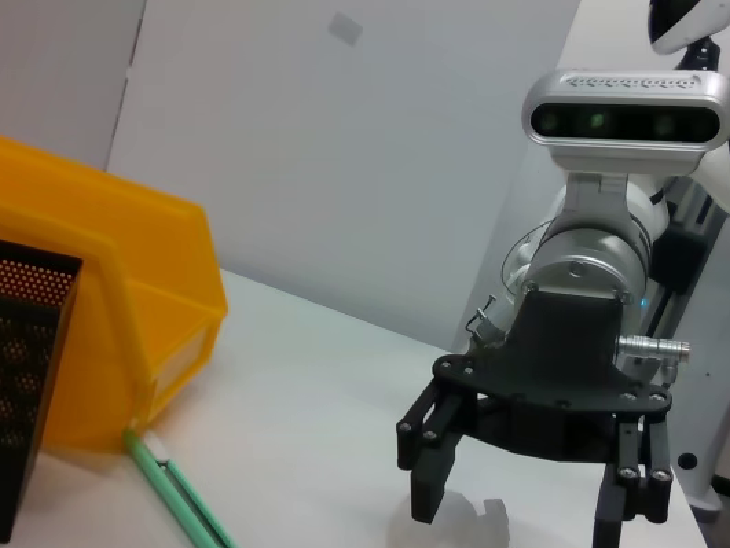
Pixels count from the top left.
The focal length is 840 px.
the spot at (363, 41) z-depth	32.1 inches
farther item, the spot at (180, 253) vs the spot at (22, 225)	the spot at (180, 253)
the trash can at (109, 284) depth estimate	15.7 inches
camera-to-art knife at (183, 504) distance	16.0 inches
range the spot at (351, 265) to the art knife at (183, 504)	18.8 inches
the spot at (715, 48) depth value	78.0 inches
